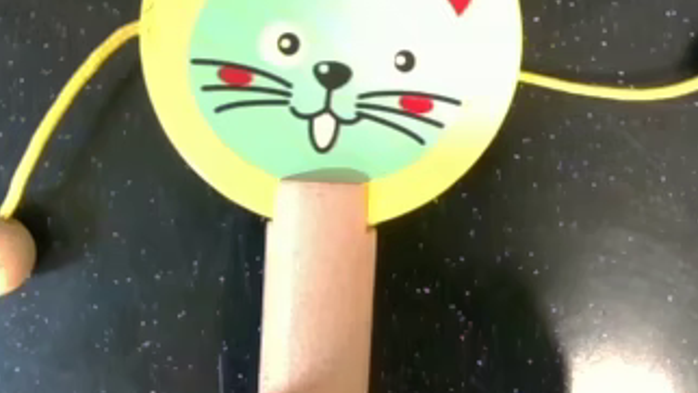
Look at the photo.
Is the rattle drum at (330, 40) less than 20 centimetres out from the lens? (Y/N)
Y

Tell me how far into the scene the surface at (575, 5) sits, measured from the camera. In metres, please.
Its depth is about 0.106 metres.

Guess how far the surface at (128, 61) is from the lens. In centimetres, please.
The surface at (128, 61) sits about 11.2 centimetres away.

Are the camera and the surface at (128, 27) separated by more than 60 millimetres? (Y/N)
Y

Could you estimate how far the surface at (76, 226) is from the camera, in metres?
Close to 0.116 metres.

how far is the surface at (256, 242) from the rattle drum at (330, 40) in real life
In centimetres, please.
Around 3.4 centimetres.

